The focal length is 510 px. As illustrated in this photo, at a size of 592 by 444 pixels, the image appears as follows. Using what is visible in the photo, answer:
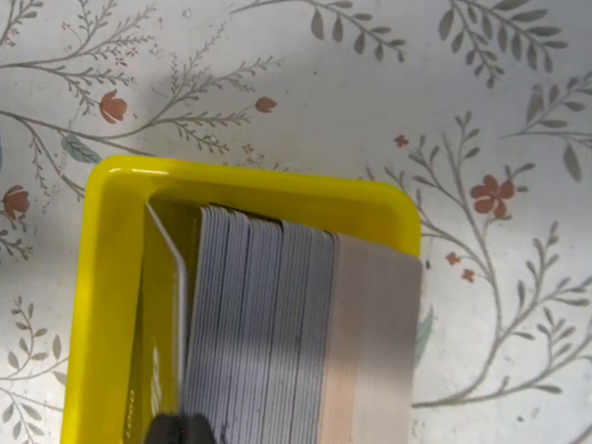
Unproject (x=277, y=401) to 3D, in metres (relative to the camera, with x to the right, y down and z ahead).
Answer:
(-0.007, 0.043, 0.140)

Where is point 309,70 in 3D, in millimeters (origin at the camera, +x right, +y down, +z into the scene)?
(4, -51, 181)

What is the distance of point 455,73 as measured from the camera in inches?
7.17

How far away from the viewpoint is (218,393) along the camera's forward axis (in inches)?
5.48

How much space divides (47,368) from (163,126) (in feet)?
0.321

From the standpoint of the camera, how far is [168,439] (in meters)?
0.088

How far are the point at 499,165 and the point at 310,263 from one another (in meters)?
0.082

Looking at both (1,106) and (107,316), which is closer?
(107,316)

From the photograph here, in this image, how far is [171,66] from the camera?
180mm

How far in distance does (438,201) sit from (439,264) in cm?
2.0

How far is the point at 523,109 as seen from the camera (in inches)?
7.21

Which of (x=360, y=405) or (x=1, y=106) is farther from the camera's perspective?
(x=1, y=106)

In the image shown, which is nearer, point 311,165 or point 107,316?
point 107,316

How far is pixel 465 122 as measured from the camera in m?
0.183

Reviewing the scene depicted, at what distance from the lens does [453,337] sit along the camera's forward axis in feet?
0.615

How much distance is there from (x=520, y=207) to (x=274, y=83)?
89 mm

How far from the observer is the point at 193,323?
5.44 inches

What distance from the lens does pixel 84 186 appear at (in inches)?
7.19

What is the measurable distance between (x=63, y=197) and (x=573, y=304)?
0.177 meters

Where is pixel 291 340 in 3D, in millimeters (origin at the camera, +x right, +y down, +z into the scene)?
(-3, 28, 139)

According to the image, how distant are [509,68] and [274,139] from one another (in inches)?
3.14
